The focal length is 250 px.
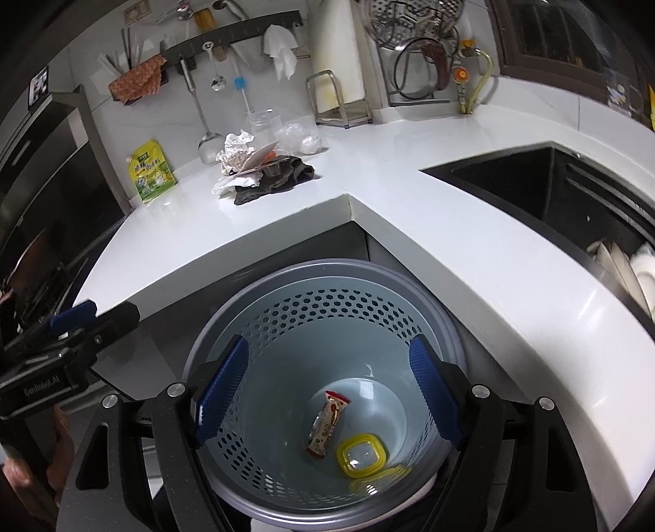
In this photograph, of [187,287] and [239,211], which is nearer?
[187,287]

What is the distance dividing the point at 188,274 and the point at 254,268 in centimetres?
7.5

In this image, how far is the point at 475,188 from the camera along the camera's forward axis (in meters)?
0.215

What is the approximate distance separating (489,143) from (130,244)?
26.43 inches

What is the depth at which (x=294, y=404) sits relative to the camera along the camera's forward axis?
377mm

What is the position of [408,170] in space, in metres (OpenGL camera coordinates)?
(0.096, 0.131, -0.273)

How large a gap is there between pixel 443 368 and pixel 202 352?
243 mm

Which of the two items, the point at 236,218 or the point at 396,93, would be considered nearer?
the point at 236,218

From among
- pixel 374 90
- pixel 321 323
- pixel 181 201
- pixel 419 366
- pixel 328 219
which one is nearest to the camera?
pixel 419 366

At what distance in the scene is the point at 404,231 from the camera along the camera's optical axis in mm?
186

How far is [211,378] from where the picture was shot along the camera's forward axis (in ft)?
0.259

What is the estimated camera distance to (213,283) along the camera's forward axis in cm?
26.3

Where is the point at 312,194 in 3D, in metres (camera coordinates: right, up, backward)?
(-0.018, 0.095, -0.272)

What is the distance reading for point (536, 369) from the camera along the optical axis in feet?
0.305

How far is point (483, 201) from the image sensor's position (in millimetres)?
196

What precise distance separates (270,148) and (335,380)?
0.377 m

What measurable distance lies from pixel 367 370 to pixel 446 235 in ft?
0.925

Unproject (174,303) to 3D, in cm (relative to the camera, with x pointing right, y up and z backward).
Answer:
(-18.2, -2.8, -25.6)

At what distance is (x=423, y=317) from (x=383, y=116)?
0.528m

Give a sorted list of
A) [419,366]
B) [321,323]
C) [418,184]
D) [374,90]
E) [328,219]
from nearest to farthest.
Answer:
[419,366] < [418,184] < [328,219] < [321,323] < [374,90]

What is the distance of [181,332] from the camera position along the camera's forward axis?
0.288 metres

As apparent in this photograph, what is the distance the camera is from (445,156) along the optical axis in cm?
29.2

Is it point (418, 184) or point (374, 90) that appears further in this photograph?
point (374, 90)
